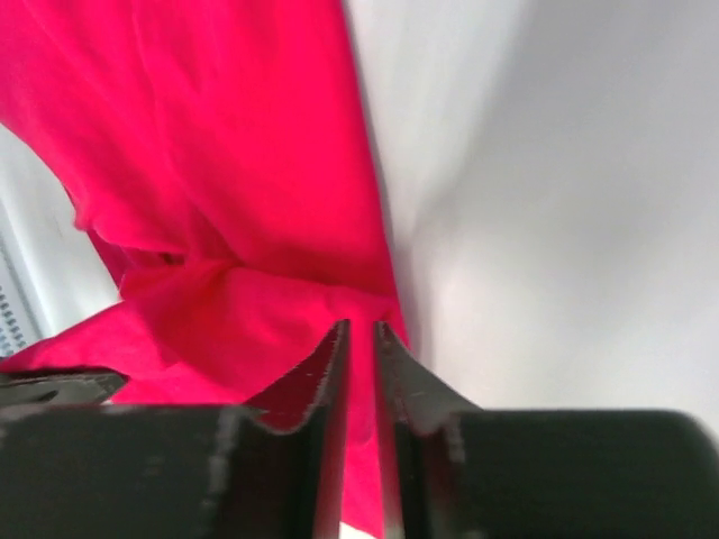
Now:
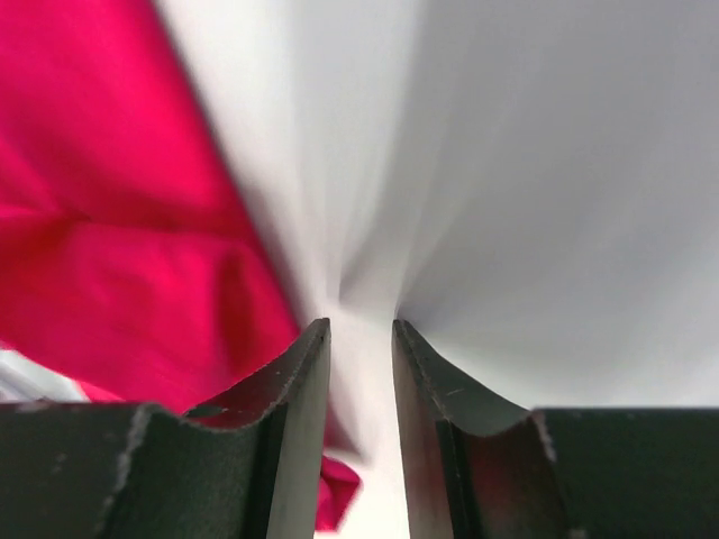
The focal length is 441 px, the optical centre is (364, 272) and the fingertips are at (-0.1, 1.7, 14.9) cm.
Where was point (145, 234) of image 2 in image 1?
[301, 284]
